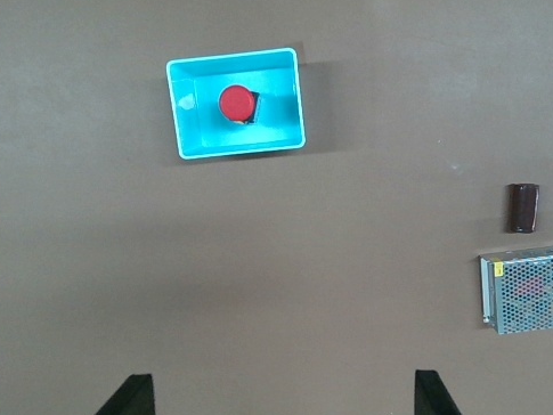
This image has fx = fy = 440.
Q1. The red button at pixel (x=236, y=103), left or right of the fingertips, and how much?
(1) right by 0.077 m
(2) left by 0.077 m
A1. (2)

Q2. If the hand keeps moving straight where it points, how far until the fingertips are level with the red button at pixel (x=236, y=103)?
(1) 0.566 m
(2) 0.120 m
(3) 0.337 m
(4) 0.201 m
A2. (3)

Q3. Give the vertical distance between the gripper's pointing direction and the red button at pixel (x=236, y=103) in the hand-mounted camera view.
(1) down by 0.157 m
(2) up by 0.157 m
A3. (2)

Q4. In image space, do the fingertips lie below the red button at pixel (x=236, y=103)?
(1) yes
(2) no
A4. (1)

